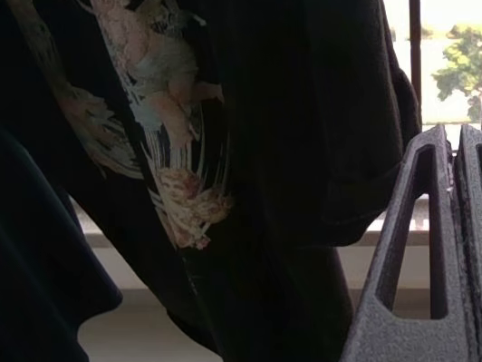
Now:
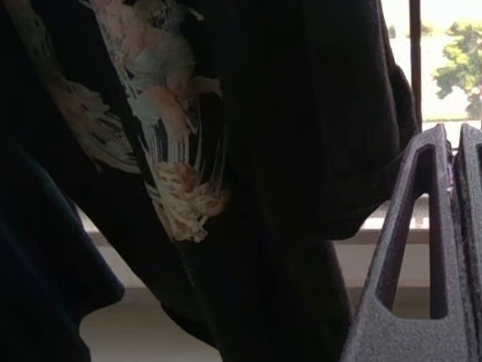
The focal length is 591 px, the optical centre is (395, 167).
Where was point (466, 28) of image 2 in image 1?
[466, 31]
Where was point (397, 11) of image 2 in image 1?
[397, 14]
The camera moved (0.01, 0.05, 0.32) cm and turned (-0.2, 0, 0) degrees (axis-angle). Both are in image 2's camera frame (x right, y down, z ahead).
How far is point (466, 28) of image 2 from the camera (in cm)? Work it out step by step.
Match in image 1: (466, 31)
Lens distortion: small
With the camera's turn undone = (466, 31) rotated by (0.2, 0, 0) degrees = (466, 29)
Disparity in y = 29 - 28 = 1 px, too small to triangulate
Depth ~ 98.2 cm
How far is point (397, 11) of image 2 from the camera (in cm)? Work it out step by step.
Match in image 1: (397, 14)
Lens distortion: small
With the camera's turn undone = (397, 14) rotated by (0.2, 0, 0) degrees = (397, 12)
Disparity in y = 12 - 11 = 1 px, too small to triangulate
Depth ~ 95.3 cm
